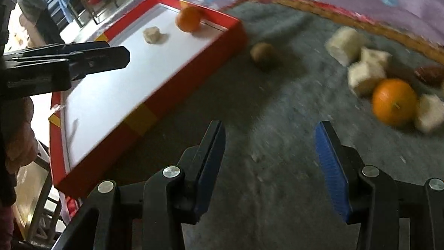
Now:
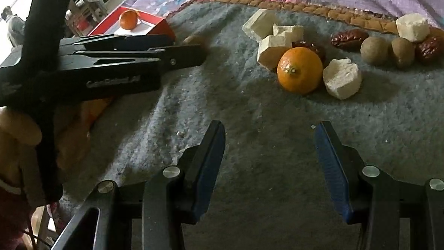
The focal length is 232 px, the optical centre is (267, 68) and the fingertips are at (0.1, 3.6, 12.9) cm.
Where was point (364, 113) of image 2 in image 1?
[443, 148]
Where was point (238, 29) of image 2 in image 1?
[313, 42]
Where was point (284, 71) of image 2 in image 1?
[386, 104]
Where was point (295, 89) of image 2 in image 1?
[392, 122]
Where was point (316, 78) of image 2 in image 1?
[411, 112]
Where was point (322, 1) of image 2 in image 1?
[400, 27]
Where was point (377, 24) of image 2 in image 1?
out of view
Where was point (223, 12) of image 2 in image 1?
[292, 19]
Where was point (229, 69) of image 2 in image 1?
[309, 88]
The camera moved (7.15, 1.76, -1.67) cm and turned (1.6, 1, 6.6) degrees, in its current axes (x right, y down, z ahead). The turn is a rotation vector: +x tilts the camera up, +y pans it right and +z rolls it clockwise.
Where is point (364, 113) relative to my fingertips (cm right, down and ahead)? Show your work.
Same point in image 1: (443, 148)
Lens distortion: too large to triangulate
Depth ~ 14.8 cm
Right of the camera ~ 6.7 cm
Down from the camera ~ 3.1 cm
Offset = (right, down, depth) - fingertips = (6.7, 3.1, 14.8) - (0.1, 3.6, 12.9) = (6.6, -0.5, 1.9) cm
Would the fingertips close on that exact spot? no
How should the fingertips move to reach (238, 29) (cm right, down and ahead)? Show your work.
Same point in image 1: (313, 42)
Lens distortion: small
Corrected for the turn = (313, 42) rotated by (-1.6, -1, -6.6) degrees = (306, 44)
Disparity in x = 306 - 238 = 68 px
Pixels from centre = 306 - 267 = 39 px
Depth = (focal length * move right - pixels from centre * move ahead) / disparity = (232 * 7.15 - 39 * (-1.67)) / 68 = (1658.8 - (-65.13)) / 68 = 1723.93 / 68 = 25.4 cm
Right of the camera = (x - centre x) * depth / focal length = (238 - 267) * 25.4 / 232 = -3.2 cm
Down from the camera = (y - centre y) * depth / focal length = (29 - 68) * 25.4 / 232 = -4.3 cm
Offset = (right, down, depth) - fingertips = (-3.2, -4.3, 25.4) - (0.1, 3.6, 12.9) = (-3.3, -7.9, 12.5) cm
Would the fingertips close on that exact spot? no
